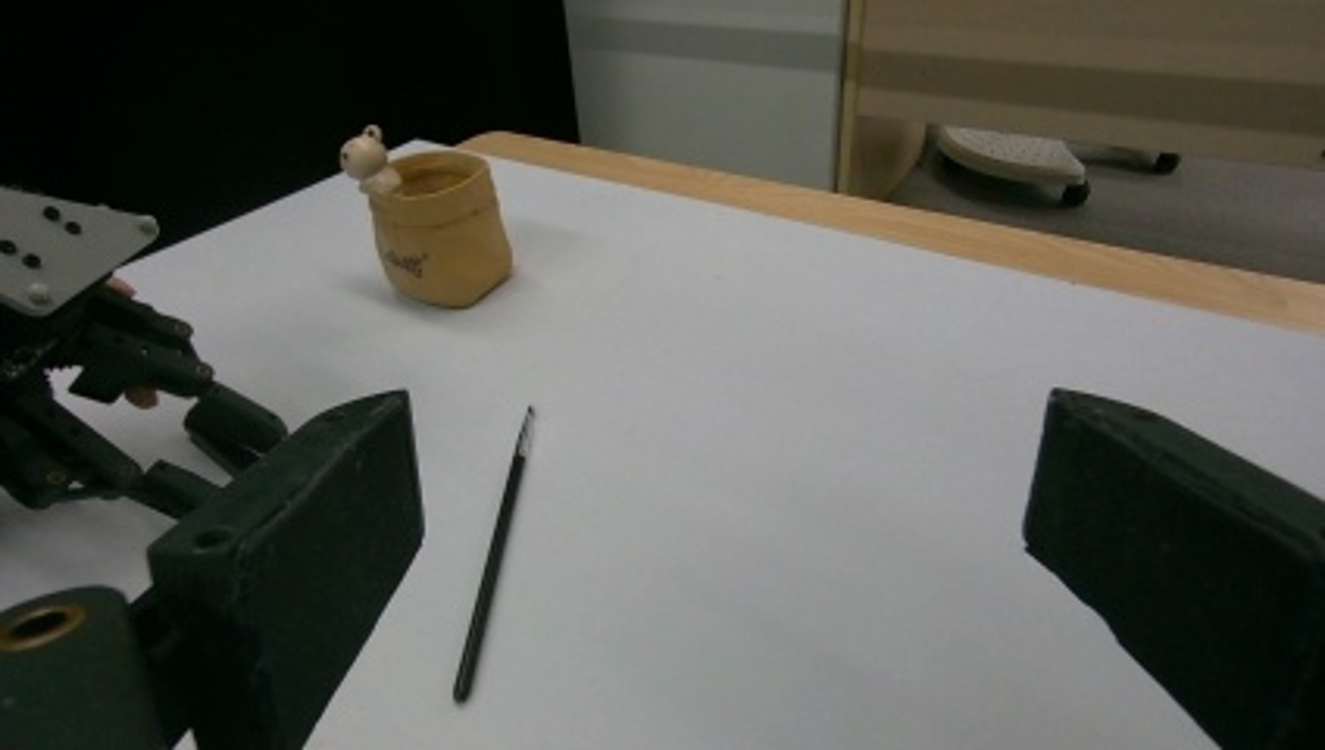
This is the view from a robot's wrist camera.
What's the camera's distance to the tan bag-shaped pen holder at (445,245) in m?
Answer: 0.400
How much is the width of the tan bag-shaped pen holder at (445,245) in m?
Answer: 0.073
